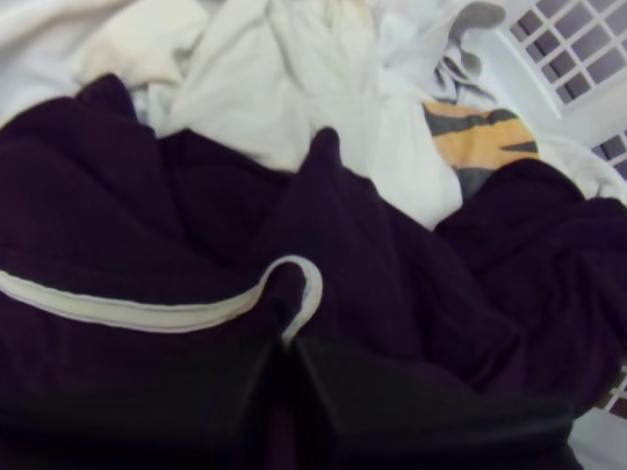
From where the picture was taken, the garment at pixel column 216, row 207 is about 123 mm away.
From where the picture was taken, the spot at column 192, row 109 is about 129 mm away.
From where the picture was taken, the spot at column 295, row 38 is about 158 mm away.
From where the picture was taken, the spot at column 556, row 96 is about 270 mm away.
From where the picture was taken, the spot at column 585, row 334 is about 149 mm away.
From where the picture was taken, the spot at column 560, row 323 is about 153 mm away.
